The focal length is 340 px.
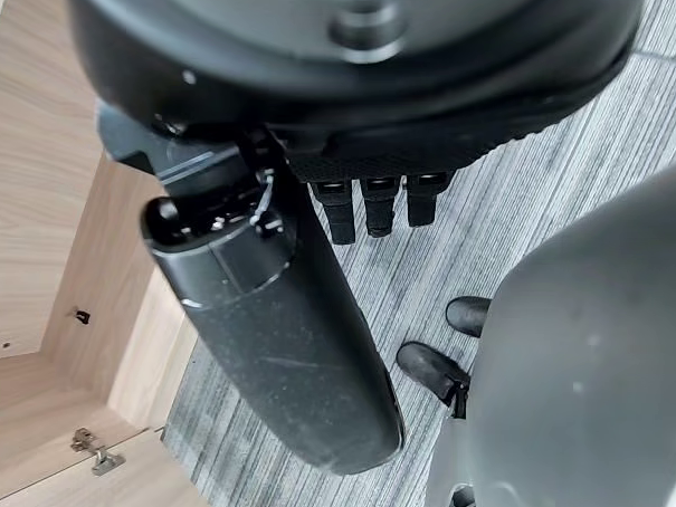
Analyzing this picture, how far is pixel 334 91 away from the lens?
48 millimetres

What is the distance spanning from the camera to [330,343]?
0.07m

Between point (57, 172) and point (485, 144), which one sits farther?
point (57, 172)

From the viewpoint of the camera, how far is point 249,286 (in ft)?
0.20

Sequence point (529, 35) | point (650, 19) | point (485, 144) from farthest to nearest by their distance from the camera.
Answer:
point (650, 19) → point (485, 144) → point (529, 35)

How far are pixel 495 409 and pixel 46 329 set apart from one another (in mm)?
722

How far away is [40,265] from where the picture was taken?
1.736 feet

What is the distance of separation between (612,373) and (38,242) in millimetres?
681

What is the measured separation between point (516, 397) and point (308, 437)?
0.160 ft

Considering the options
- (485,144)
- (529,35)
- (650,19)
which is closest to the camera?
(529,35)

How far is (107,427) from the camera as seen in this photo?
492 mm

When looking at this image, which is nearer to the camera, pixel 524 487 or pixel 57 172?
pixel 524 487

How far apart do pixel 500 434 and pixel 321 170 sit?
0.236 ft

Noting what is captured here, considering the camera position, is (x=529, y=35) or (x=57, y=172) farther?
(x=57, y=172)

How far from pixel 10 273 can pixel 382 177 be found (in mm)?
648

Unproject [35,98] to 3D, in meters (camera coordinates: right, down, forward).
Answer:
(-0.404, -0.206, 0.458)

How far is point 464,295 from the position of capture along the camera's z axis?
20.03 inches

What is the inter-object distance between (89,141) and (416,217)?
0.59 meters

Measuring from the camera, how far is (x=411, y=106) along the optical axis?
52mm

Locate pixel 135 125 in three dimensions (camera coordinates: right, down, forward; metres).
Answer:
(-0.031, -0.020, 0.053)

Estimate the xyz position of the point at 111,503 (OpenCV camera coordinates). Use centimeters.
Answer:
(-28.7, 31.6, 41.4)

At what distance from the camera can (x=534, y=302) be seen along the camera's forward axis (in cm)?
7.5

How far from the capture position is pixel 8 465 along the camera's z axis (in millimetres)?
379
